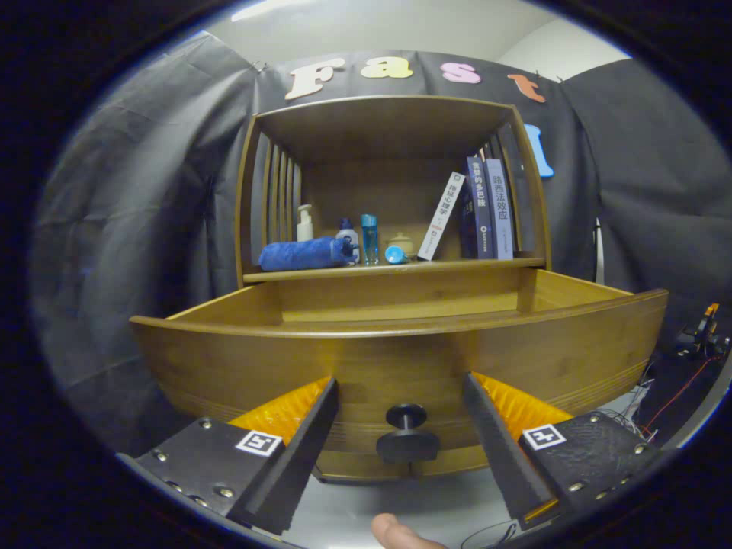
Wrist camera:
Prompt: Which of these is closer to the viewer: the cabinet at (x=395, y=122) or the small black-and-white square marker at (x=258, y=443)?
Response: The small black-and-white square marker

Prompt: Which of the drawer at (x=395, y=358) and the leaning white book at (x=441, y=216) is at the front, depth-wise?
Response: The drawer

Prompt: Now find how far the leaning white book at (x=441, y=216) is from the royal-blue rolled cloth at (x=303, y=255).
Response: 31.5 cm

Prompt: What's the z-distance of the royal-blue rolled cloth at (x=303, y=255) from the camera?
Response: 43.6 cm

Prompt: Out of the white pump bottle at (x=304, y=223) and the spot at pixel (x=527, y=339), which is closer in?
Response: The spot at pixel (x=527, y=339)

